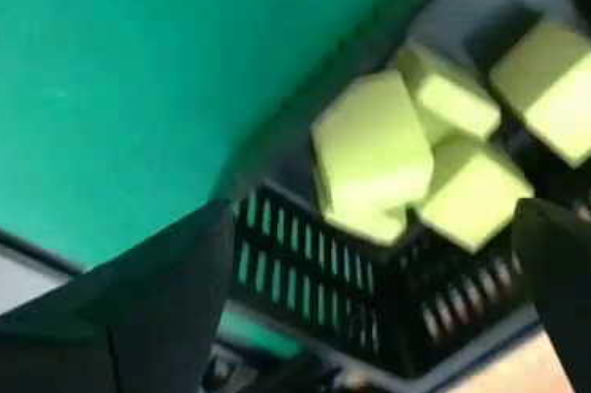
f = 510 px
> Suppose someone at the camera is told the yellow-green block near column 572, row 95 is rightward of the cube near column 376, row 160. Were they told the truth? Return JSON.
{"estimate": "yes"}
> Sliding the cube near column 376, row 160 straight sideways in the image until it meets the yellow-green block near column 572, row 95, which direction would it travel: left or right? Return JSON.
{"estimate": "right"}
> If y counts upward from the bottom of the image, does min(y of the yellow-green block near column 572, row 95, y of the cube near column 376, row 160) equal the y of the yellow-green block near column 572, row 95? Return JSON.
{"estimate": "no"}
